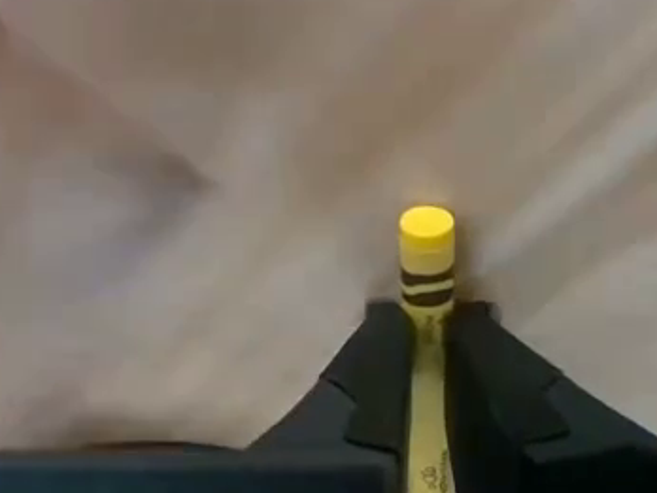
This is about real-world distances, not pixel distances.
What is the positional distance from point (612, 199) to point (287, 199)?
51 millimetres

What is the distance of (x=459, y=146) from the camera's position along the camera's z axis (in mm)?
90

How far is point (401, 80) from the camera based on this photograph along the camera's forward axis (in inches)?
3.33

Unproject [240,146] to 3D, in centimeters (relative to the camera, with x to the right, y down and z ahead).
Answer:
(-1.3, -1.5, 9.2)

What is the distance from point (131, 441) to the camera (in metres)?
0.13

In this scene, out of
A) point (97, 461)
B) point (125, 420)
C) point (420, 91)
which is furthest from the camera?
point (125, 420)

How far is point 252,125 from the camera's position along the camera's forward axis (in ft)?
0.29

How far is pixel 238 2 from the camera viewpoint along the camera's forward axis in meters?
0.08

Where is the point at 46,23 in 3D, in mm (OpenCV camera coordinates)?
(-38, -30, 84)

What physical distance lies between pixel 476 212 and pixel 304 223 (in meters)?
0.03

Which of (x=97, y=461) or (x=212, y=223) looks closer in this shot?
(x=97, y=461)

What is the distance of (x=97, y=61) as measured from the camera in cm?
8.6

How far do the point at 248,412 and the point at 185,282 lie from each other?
0.110ft

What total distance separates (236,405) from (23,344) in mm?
41

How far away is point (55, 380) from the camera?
0.404 feet

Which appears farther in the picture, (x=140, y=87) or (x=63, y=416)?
(x=63, y=416)

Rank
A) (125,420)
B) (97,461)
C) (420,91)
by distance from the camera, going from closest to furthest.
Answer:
(97,461) < (420,91) < (125,420)

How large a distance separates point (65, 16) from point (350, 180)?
45mm

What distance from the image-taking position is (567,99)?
8.4cm

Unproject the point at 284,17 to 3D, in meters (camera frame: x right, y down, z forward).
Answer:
(-0.006, -0.031, 0.081)

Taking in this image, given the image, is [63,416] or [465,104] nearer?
[465,104]

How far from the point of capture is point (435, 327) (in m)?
0.09

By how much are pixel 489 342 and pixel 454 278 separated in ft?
0.05
